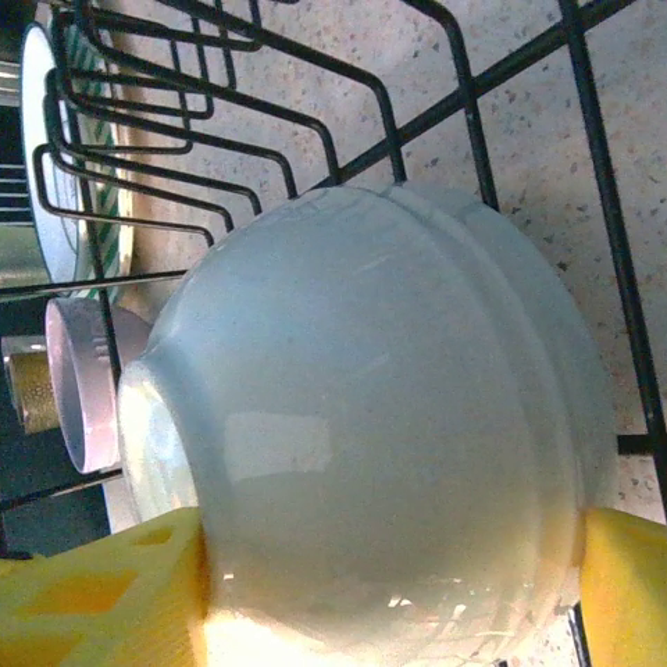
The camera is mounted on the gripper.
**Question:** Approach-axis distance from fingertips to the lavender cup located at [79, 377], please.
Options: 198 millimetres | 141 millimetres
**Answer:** 198 millimetres

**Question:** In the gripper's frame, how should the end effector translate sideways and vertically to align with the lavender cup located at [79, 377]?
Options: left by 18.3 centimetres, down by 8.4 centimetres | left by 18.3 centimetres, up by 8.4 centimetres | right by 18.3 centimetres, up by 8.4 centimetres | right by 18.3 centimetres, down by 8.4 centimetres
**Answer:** left by 18.3 centimetres, down by 8.4 centimetres

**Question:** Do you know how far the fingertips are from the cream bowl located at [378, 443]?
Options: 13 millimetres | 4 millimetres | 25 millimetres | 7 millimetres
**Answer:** 25 millimetres

